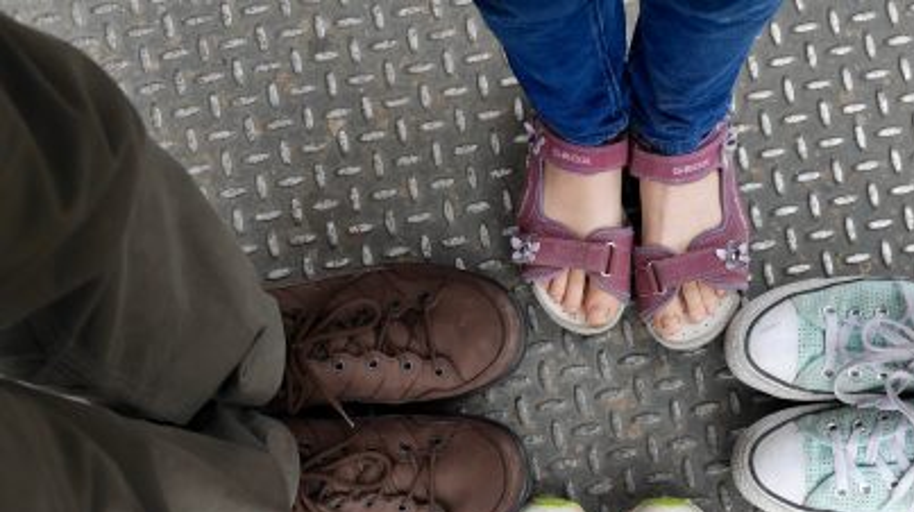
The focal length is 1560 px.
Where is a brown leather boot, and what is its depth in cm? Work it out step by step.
Position in the image: (402, 483)
Opposite edges: (298, 495), (527, 472)
Apparent size = √((527 − 298)² + (495 − 472)²) = 230 px
True size ≈ 17.4 cm
Depth = focal length × true size ÷ apparent size = 1560 × 17.4 ÷ 230 = 118.0 cm
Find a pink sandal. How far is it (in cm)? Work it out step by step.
Position in the image: (701, 250)
Opposite edges: (686, 347), (720, 125)
Apparent size = √((720 − 686)² + (347 − 125)²) = 225 px
True size ≈ 17.1 cm
Depth = focal length × true size ÷ apparent size = 1560 × 17.1 ÷ 225 = 118.6 cm
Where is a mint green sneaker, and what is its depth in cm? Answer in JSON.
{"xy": [867, 461], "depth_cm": 117.2}
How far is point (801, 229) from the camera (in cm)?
123.6
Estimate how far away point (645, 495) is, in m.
1.236
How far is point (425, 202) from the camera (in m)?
1.246
